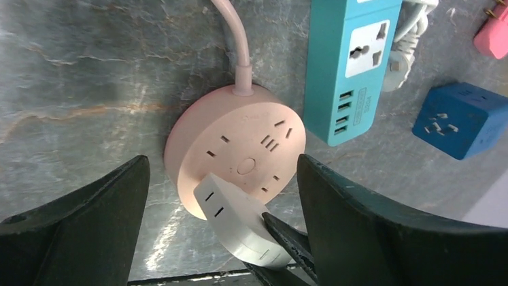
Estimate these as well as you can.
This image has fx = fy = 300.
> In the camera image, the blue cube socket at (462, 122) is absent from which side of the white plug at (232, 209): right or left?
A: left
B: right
A
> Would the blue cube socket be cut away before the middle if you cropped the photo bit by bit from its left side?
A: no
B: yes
A
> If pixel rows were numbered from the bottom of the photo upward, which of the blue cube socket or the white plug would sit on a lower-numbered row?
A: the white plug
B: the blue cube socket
A
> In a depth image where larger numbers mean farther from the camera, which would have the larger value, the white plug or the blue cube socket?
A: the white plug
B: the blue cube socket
B
